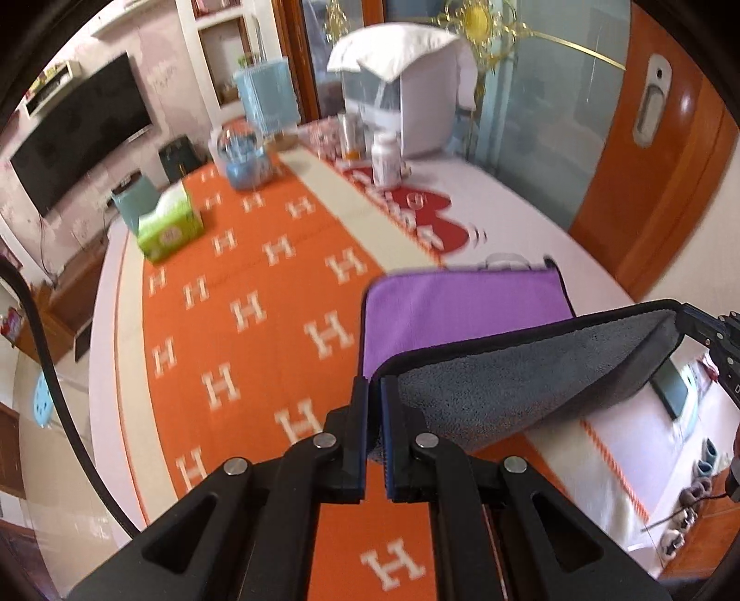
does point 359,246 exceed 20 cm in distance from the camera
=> Yes
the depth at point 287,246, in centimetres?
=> 42.1 cm
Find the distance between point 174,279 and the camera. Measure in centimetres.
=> 41.0 cm
